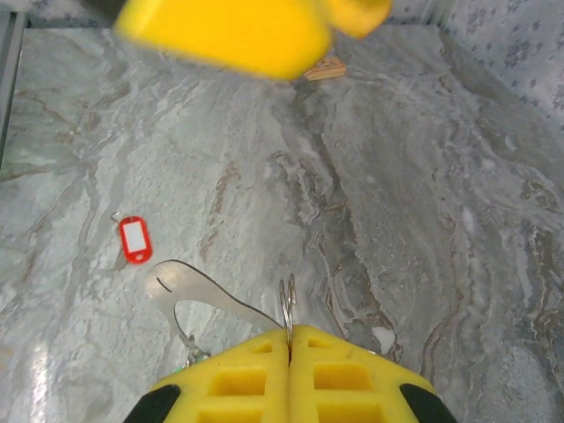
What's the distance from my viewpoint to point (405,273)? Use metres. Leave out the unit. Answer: 0.330
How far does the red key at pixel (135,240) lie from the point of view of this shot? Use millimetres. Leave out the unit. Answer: 310
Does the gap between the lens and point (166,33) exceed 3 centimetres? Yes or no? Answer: yes
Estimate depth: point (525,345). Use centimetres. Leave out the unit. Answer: 30.1
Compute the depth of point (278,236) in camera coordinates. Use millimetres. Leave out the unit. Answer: 336
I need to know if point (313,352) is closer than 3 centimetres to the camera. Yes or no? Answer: no
